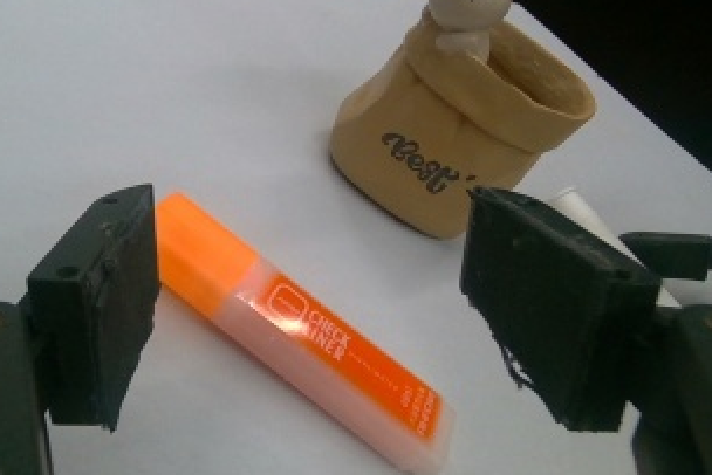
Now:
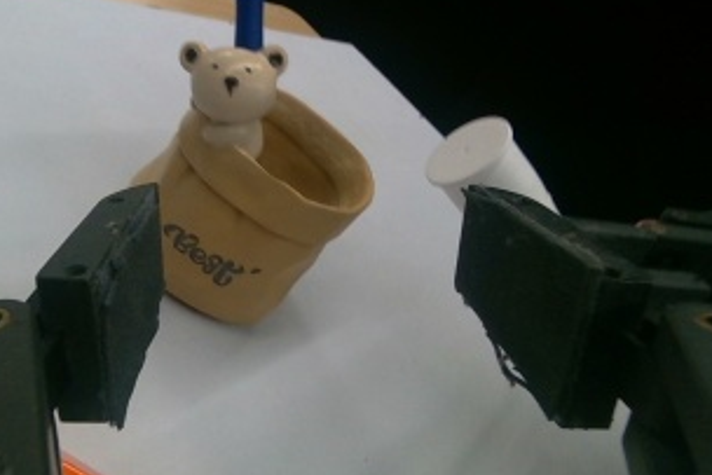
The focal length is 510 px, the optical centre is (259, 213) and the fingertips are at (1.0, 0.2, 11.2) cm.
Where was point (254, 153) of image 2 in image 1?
[484, 59]
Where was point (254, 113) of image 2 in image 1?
[488, 20]
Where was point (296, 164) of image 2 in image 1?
[512, 81]
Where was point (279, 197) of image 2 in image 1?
[509, 102]
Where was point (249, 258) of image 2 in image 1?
[467, 164]
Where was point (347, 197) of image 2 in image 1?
[569, 109]
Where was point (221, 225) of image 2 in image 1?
[443, 132]
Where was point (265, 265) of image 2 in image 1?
[481, 172]
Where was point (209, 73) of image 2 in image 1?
out of view
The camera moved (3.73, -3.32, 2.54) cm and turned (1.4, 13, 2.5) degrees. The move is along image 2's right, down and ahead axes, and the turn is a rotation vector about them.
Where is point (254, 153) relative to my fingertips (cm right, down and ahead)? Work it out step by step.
Match in image 1: (484, 59)
Lens distortion: small
Without the rotation = (484, 59) rotated by (-1.4, -13, -2.5) degrees = (349, 76)
Parallax in x = 349 - 254 = 95 px
Pixels from centre = 349 - 259 = 90 px
Depth = (focal length * move right - pixels from centre * move ahead) / parallax = (510 * 3.73 - 90 * 2.54) / 95 = (1902.3 - 228.6) / 95 = 1673.7 / 95 = 17.6 cm
Right of the camera = (x - centre x) * depth / focal length = (254 - 259) * 17.6 / 510 = -0.2 cm
Down from the camera = (y - centre y) * depth / focal length = (153 - 213) * 17.6 / 510 = -2.1 cm
Offset = (right, down, depth) - fingertips = (-0.2, -2.1, 17.6) - (1.0, 0.2, 11.2) = (-1.2, -2.3, 6.4) cm
Between the fingers? no
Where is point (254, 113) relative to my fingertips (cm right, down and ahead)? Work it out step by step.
Match in image 1: (488, 20)
Lens distortion: small
Without the rotation = (488, 20) rotated by (-1.4, -13, -2.5) degrees = (351, 40)
Parallax in x = 351 - 254 = 97 px
Pixels from centre = 351 - 259 = 92 px
Depth = (focal length * move right - pixels from centre * move ahead) / parallax = (510 * 3.73 - 92 * 2.54) / 97 = (1902.3 - 233.68) / 97 = 1668.62 / 97 = 17.2 cm
Right of the camera = (x - centre x) * depth / focal length = (254 - 259) * 17.2 / 510 = -0.2 cm
Down from the camera = (y - centre y) * depth / focal length = (113 - 213) * 17.2 / 510 = -3.4 cm
Offset = (right, down, depth) - fingertips = (-0.2, -3.4, 17.2) - (1.0, 0.2, 11.2) = (-1.2, -3.6, 6.0) cm
Between the fingers? no
